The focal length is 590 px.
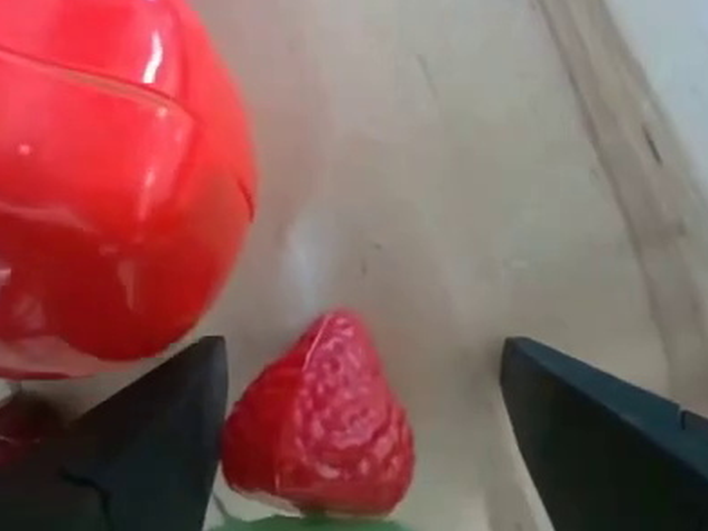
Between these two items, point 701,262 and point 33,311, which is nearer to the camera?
point 33,311

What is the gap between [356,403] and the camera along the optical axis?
0.312ft

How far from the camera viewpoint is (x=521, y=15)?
10.9 cm

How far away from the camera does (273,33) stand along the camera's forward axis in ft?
0.356

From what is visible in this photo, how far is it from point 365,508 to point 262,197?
58mm

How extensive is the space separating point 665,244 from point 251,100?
82 mm

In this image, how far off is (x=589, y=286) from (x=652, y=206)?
0.019 metres

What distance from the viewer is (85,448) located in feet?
0.208

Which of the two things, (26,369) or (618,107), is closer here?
(26,369)

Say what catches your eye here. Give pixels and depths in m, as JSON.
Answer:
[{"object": "glossy red fruit", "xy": [22, 192], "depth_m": 0.055}, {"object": "small toy strawberry", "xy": [316, 418], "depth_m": 0.092}]

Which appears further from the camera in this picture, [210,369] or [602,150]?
[602,150]

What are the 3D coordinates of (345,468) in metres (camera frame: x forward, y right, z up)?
(0.092, -0.001, -0.032)

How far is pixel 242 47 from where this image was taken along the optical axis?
109 mm

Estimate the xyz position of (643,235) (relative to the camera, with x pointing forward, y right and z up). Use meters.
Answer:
(0.113, 0.054, 0.006)

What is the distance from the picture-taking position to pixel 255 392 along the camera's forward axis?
0.316 feet

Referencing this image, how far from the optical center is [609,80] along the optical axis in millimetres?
110

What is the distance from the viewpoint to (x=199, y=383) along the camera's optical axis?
0.084 metres

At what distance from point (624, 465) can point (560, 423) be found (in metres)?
0.015
